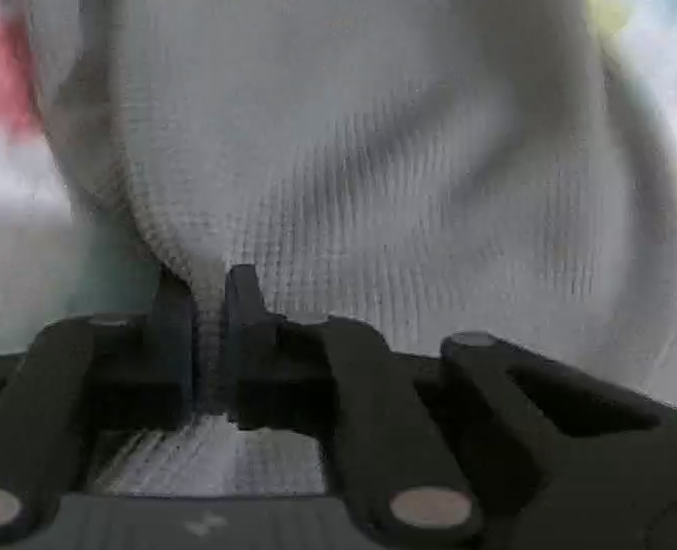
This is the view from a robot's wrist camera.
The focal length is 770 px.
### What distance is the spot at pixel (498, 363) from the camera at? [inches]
3.8 in.

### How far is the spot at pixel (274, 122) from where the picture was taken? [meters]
0.172 m.

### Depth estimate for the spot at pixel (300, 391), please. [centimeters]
10.1 cm.

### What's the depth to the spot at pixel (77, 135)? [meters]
0.162 m.

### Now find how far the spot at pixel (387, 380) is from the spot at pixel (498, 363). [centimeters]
1.6 cm.

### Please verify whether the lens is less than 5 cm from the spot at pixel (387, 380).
Nope.

